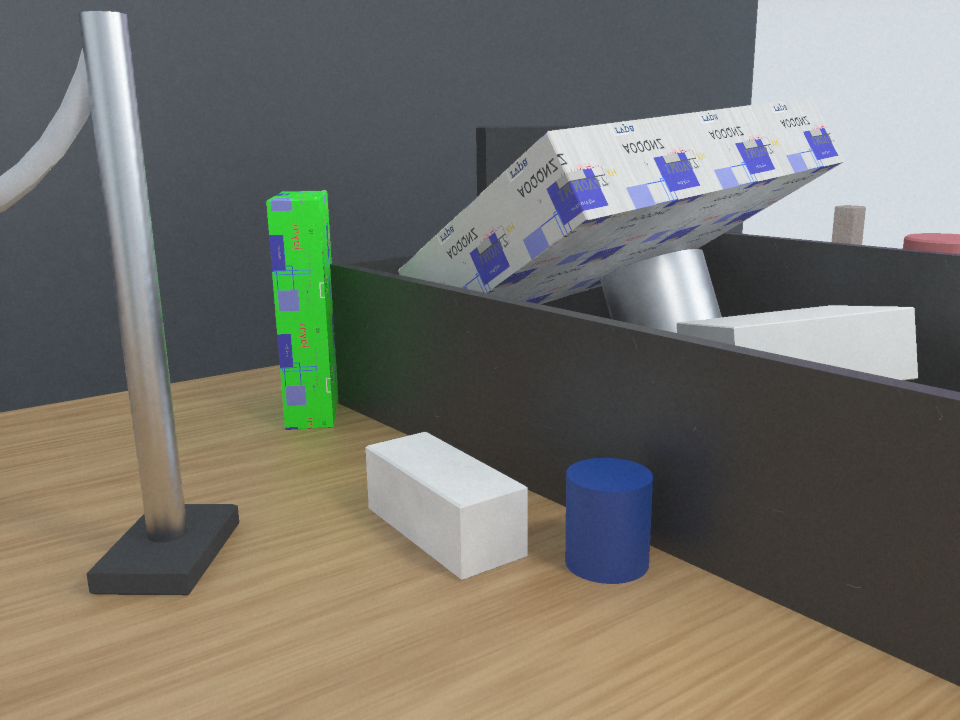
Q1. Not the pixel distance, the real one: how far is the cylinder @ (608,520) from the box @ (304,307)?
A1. 31.3cm

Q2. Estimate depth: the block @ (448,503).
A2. 42.8cm

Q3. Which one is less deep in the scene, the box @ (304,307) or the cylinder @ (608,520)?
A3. the cylinder

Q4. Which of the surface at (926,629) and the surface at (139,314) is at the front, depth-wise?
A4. the surface at (926,629)

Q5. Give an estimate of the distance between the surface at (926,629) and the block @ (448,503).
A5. 22.1cm

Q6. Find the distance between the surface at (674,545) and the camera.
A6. 45.0cm

